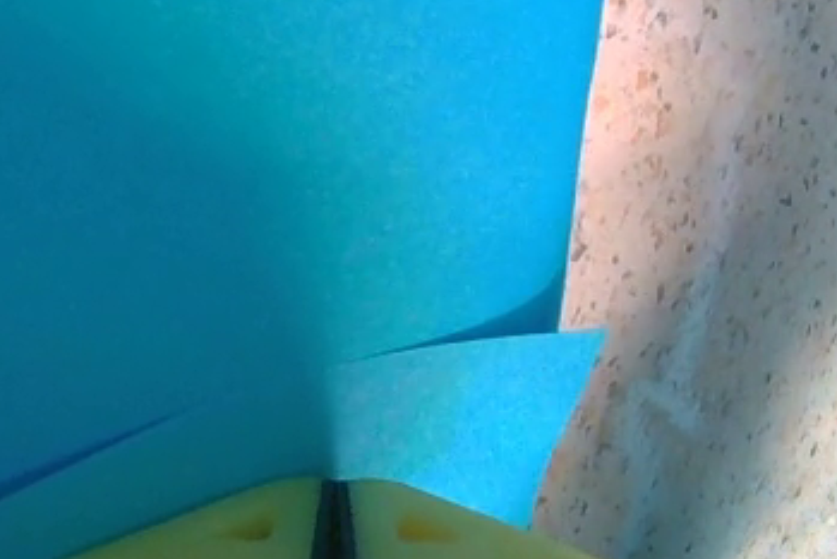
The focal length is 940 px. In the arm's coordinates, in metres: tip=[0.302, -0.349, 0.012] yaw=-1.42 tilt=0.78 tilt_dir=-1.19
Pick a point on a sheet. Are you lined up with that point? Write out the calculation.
Sheet: at (34, 37)
Going straight down, the gripper lands at: (320, 512)
Error right in the picture ≈ -0.026 m
Error up in the picture ≈ 0.051 m
Picture right, in the arm's axes = (cos(yaw), sin(yaw)) = (cos(-1.42), sin(-1.42)) = (0.150, -0.989)
Picture up, in the arm's axes = (-sin(yaw), cos(yaw)) = (0.989, 0.150)
Move = error right × picture right + error up × picture up = -0.026 × (0.150, -0.989) + 0.051 × (0.989, 0.150) = (0.047, 0.033) m
Goal = tip + move = (0.302, -0.349) + (0.047, 0.033) = (0.349, -0.316) m
Length of the move = √(0.047² + 0.033²) = 0.057 m
Lined up (within 0.02 m)? 0.057 ≥ 0.02, so no
